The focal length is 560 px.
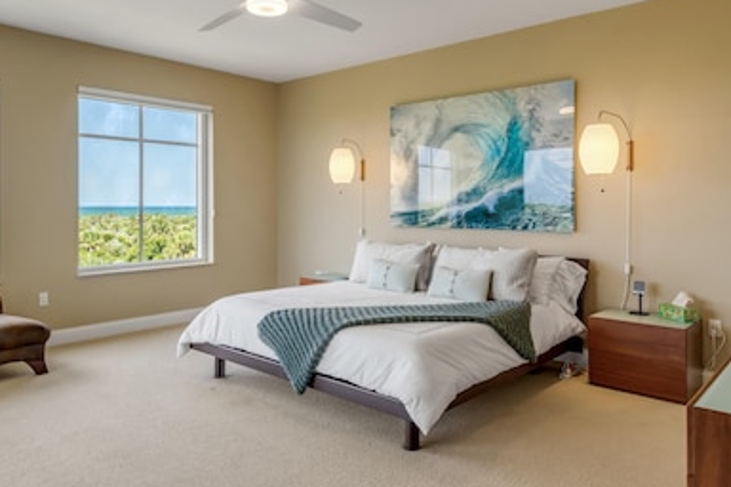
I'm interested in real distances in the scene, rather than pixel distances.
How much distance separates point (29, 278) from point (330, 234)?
3.04 meters

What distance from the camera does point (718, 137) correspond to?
3.97 meters

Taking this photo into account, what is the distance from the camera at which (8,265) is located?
191 inches

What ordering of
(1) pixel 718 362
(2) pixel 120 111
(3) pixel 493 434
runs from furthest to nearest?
(2) pixel 120 111, (1) pixel 718 362, (3) pixel 493 434

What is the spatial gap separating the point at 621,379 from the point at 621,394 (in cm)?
11

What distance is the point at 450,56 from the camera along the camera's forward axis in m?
5.35

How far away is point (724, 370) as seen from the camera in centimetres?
215

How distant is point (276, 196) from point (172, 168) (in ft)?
4.62

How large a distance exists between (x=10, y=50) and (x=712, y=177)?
5692 mm

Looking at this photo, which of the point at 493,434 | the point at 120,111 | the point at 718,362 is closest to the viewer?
the point at 493,434

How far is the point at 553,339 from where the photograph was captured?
13.8 feet

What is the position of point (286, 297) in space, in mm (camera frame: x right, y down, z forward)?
(-622, 412, 4408)

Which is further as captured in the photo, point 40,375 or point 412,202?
point 412,202

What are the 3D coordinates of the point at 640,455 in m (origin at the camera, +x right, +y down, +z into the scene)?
(1.43, 1.10, 3.09)

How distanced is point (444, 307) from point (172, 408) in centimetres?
193

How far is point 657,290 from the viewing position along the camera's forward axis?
429 centimetres

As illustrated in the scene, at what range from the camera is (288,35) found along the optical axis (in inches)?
195

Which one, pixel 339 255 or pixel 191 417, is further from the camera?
pixel 339 255

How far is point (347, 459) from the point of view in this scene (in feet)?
9.83

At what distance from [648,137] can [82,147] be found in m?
4.98

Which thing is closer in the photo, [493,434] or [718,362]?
[493,434]

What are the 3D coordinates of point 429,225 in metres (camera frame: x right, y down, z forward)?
(0.62, -0.19, 5.60)

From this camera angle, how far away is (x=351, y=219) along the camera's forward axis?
6.29 metres
